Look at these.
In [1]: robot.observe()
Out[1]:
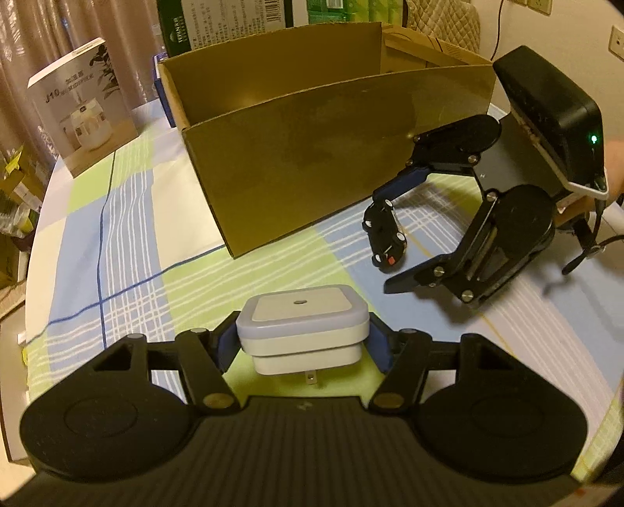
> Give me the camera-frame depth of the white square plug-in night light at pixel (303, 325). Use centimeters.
11.6 centimeters
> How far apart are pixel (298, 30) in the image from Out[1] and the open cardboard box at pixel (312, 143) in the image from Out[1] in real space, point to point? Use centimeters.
23.5 centimeters
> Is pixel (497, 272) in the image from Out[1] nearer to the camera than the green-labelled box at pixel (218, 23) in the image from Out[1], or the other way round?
pixel (497, 272) in the image from Out[1]
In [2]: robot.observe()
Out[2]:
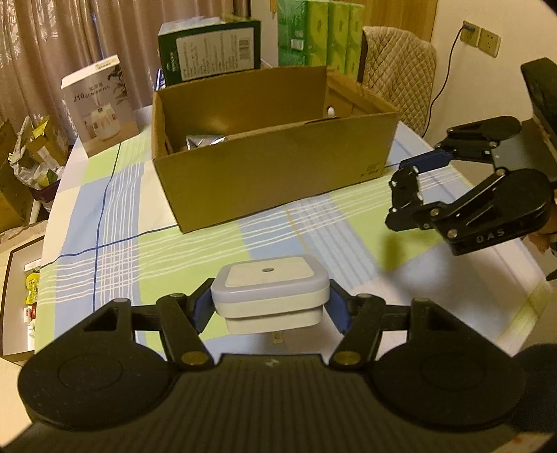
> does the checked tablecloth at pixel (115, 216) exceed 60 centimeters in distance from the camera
no
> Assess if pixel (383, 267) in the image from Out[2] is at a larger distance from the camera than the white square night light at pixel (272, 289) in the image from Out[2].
yes
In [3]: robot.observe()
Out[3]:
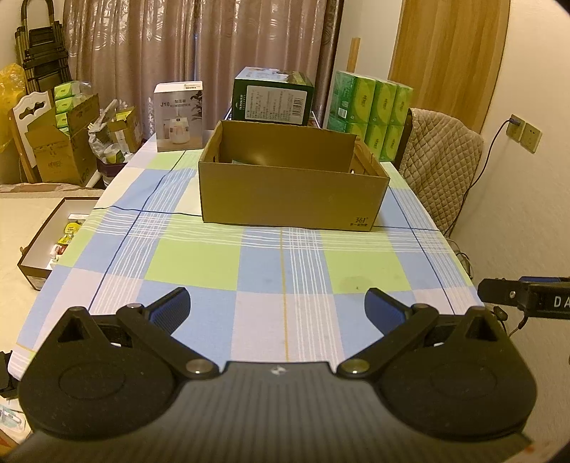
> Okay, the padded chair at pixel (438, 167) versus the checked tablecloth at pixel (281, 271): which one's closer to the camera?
the checked tablecloth
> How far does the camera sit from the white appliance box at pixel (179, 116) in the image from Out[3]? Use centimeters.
63.6 centimeters
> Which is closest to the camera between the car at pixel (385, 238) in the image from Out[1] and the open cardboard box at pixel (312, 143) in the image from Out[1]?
the open cardboard box
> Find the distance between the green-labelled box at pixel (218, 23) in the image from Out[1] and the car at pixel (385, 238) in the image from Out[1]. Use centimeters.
37.4 centimeters
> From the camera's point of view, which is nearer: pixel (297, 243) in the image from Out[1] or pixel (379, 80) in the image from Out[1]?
pixel (379, 80) in the image from Out[1]
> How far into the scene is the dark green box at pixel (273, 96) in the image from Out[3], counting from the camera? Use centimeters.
61.0 centimeters
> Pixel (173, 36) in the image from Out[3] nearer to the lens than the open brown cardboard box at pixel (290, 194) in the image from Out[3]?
no
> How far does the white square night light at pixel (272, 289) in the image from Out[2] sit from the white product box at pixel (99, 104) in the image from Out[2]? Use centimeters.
52.5 centimeters
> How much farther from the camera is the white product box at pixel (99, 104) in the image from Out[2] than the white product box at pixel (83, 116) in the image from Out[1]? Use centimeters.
9.6 centimeters
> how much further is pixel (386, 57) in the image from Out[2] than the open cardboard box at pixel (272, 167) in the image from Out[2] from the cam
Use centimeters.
36.6 centimeters
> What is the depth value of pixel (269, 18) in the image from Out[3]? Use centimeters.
120.9 centimeters
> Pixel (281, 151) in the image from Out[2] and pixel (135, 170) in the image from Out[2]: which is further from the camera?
pixel (135, 170) in the image from Out[2]
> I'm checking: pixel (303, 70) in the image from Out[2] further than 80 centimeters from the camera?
no
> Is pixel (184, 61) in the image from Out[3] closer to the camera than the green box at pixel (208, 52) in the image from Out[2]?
no
